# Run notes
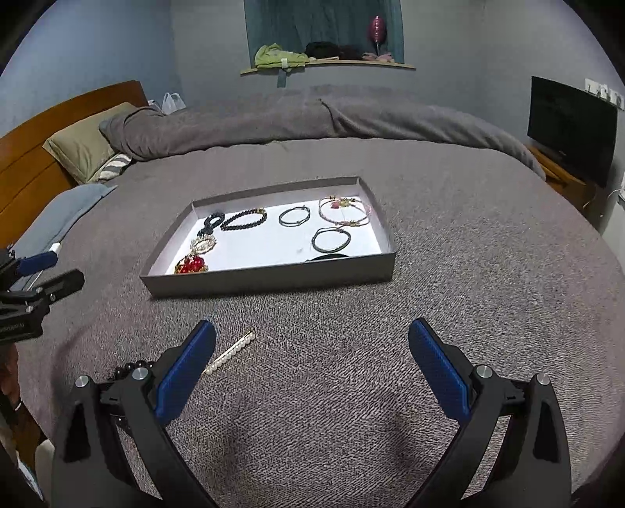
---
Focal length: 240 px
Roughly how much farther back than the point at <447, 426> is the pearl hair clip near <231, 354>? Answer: 0.066 m
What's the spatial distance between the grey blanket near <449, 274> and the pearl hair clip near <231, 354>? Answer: 0.235 m
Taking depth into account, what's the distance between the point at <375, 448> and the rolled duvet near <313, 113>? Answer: 0.812 m
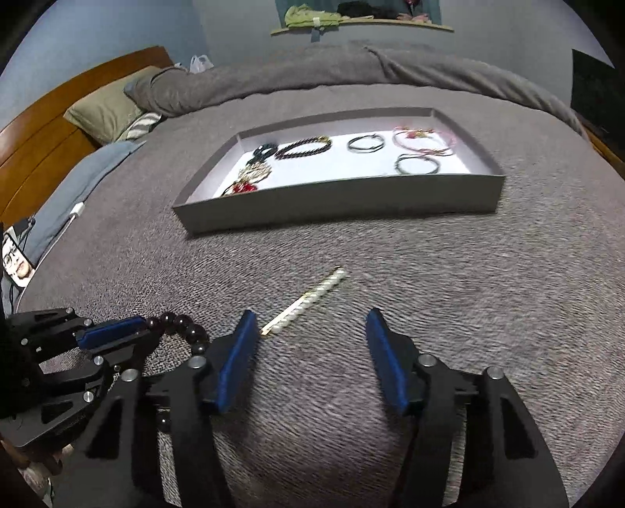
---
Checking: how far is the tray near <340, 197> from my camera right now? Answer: 0.170 m
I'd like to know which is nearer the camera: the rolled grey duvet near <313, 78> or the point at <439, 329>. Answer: the point at <439, 329>
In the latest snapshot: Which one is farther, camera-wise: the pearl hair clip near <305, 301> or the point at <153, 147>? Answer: the point at <153, 147>
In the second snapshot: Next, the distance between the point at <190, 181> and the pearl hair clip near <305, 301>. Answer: 0.187 m
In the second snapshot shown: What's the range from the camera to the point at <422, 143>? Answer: 0.249 m
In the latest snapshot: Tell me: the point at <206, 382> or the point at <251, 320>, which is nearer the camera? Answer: the point at <206, 382>
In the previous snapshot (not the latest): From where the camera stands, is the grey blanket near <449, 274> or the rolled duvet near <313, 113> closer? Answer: the grey blanket
